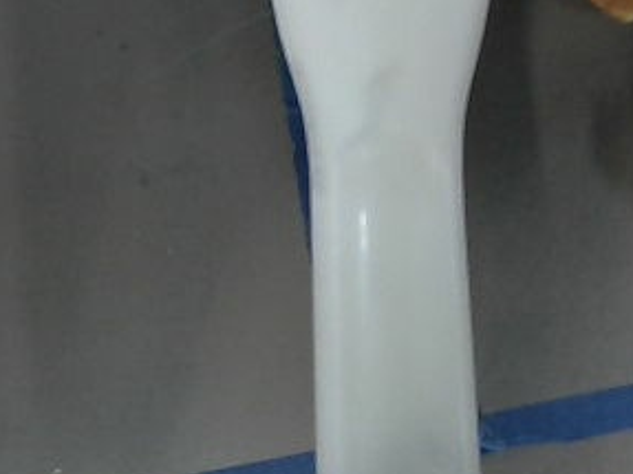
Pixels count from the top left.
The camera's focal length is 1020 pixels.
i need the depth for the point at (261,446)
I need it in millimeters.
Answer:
The camera is 220 mm from the point at (261,446).
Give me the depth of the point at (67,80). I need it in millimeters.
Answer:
About 209 mm from the camera.
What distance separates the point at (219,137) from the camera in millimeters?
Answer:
The depth is 214 mm.
